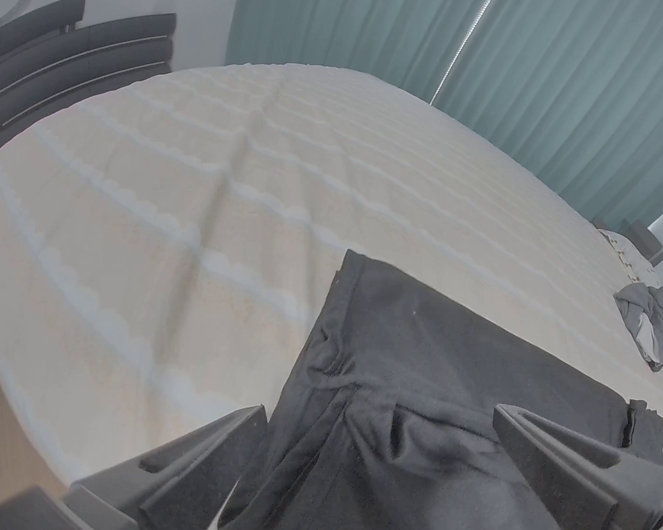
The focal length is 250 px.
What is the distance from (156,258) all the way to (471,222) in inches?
13.76

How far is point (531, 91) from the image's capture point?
36.61 inches

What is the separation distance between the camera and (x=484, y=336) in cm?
16.2

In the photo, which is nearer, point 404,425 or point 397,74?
point 404,425

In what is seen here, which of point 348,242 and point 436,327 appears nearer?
point 436,327

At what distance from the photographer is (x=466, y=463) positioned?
10.0cm

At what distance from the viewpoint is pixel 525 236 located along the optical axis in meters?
0.349

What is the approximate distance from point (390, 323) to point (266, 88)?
19.30 inches

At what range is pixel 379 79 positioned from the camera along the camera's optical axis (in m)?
1.036

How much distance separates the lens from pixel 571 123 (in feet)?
2.906

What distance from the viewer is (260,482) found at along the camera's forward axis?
8.2 cm

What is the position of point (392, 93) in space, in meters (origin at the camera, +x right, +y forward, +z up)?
(0.209, 0.841, 0.670)

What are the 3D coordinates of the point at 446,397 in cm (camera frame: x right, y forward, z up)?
(6.6, 12.2, -7.8)

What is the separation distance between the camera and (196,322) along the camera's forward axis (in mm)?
135

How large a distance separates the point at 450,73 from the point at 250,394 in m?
1.677

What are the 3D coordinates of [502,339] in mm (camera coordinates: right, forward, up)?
(139, 166, -60)

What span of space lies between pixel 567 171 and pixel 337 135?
1601 millimetres

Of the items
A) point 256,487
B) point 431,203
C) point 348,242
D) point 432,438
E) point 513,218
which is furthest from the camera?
point 513,218

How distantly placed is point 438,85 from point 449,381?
162.8cm

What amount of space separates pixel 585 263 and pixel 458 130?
2.138 ft

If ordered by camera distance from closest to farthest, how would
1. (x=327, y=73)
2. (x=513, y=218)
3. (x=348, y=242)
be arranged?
(x=348, y=242) → (x=513, y=218) → (x=327, y=73)

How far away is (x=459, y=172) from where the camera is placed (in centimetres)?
43.5
